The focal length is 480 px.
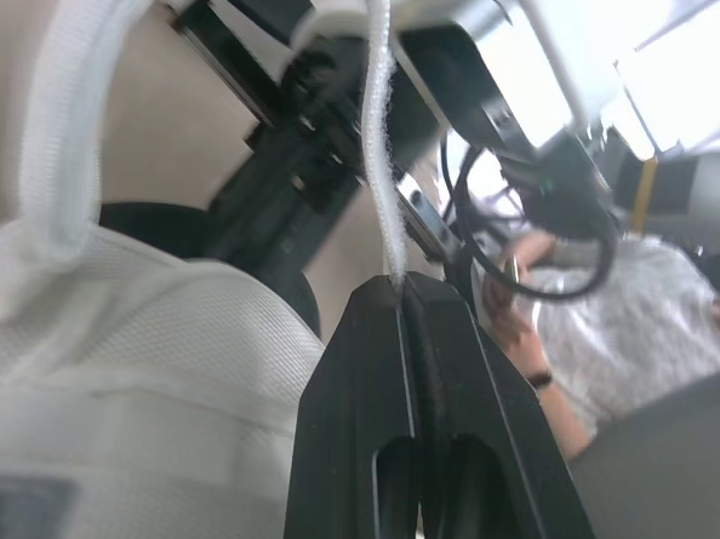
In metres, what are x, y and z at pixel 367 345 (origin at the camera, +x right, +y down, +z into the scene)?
(0.001, 0.011, 0.068)

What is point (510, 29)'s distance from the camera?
0.340 feet

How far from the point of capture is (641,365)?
0.843 metres

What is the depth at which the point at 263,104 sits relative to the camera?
0.161m

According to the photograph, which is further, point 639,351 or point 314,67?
point 639,351

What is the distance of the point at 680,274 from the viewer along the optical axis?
94.5 centimetres

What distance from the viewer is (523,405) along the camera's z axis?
0.061m

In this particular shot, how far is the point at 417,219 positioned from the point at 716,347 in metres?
0.929

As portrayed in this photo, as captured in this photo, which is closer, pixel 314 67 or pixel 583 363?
pixel 314 67

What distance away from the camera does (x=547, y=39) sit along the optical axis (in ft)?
0.339

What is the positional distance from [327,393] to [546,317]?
36.29 inches

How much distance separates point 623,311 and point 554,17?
3.047 ft

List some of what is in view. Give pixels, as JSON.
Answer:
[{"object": "white strap", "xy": [378, 141]}, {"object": "grey label", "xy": [4, 515]}]

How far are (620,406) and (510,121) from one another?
0.874m

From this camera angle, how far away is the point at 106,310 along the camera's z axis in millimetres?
82

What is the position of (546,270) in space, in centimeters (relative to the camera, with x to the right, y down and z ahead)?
(39.5, 0.2, 101.0)

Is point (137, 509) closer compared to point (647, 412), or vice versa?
point (137, 509)

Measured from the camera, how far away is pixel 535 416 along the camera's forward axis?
0.197 ft
